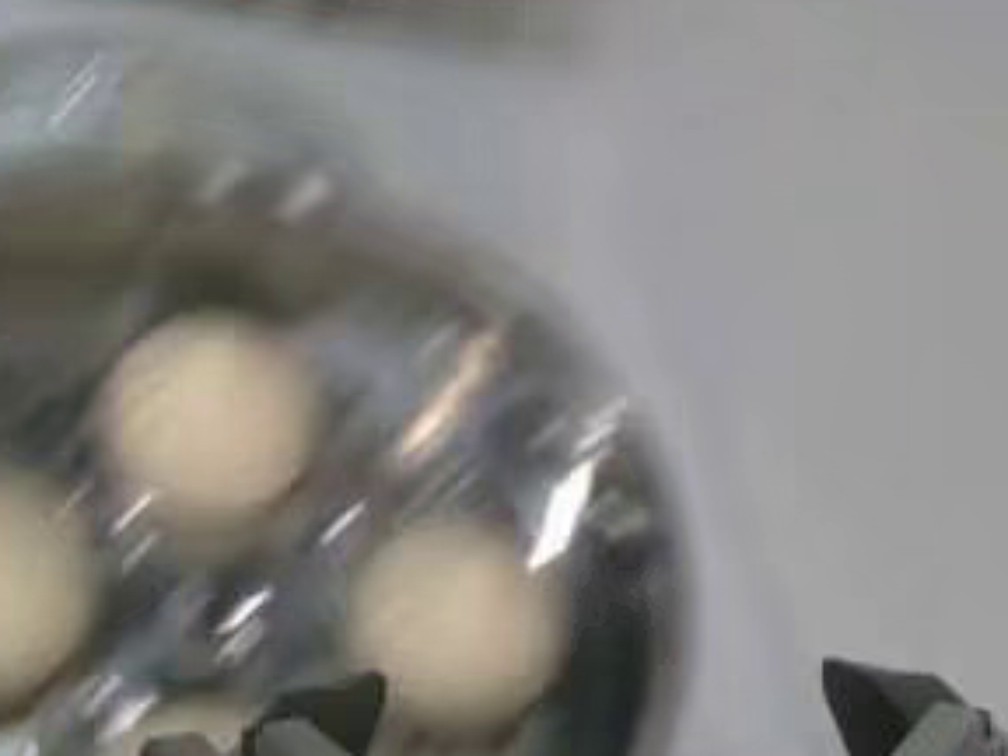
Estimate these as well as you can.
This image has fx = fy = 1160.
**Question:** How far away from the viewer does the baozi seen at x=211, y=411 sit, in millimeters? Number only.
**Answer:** 399

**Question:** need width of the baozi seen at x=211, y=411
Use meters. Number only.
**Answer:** 0.069

